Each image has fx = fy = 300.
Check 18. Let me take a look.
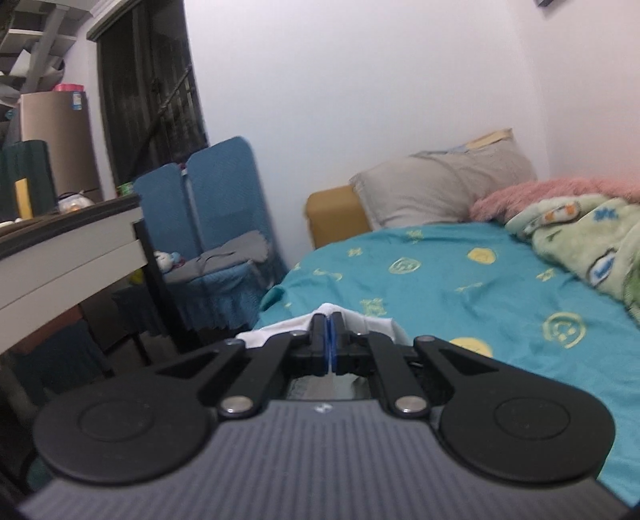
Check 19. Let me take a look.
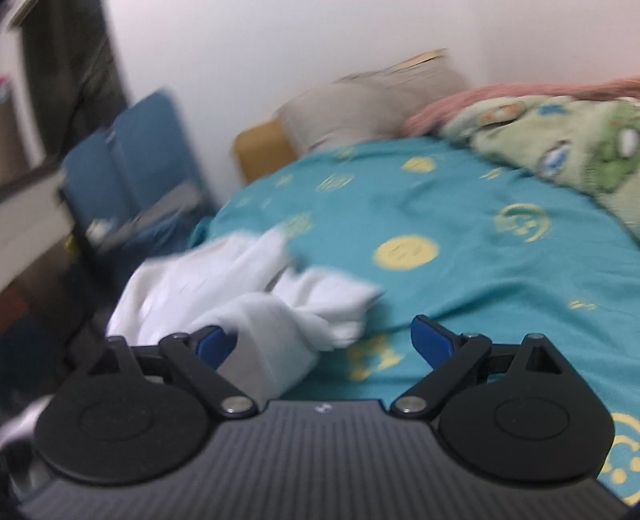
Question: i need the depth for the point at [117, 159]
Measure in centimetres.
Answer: 115.3 cm

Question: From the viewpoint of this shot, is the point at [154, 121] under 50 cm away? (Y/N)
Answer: N

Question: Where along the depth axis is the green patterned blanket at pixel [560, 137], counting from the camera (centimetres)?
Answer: 38.1 cm

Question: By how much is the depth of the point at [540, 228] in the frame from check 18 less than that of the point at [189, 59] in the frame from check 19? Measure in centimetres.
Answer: 44.6 cm

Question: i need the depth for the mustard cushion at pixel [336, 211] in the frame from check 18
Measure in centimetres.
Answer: 114.1 cm

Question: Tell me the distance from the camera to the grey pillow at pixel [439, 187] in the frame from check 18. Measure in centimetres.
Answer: 95.2 cm

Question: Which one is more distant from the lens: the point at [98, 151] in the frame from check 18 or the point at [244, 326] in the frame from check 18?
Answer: The point at [98, 151] in the frame from check 18

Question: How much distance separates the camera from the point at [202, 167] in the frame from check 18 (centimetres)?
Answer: 132.7 cm

